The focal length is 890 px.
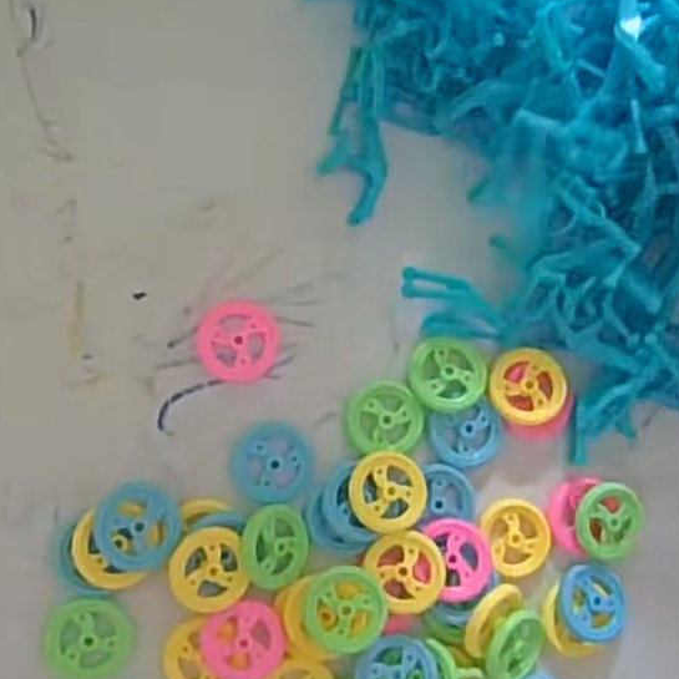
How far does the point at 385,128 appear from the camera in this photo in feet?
1.119

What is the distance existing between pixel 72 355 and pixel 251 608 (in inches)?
4.41

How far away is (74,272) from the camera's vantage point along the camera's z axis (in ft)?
1.051

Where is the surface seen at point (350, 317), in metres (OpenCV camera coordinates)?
(0.004, -0.008, 0.340)

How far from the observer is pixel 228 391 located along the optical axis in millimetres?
328

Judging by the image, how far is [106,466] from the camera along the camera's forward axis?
0.321 meters

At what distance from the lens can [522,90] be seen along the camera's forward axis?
0.327 metres

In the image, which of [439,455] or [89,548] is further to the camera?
[439,455]

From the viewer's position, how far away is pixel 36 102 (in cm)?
32.1

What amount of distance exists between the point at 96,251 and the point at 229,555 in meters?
0.120

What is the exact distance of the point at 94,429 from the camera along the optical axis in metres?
0.320

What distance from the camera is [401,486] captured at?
32.8cm

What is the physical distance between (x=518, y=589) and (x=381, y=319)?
0.116 m

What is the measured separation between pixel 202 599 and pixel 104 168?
15.9 cm

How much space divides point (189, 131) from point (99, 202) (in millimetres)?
43

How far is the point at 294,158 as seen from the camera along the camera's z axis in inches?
13.32

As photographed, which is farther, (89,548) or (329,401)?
(329,401)

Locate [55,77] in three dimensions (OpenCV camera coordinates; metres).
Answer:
(-0.103, -0.094, 0.323)

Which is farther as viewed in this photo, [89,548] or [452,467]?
[452,467]

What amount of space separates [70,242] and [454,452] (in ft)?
0.533

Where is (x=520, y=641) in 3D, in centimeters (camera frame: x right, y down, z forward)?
(6.8, 11.4, 33.5)
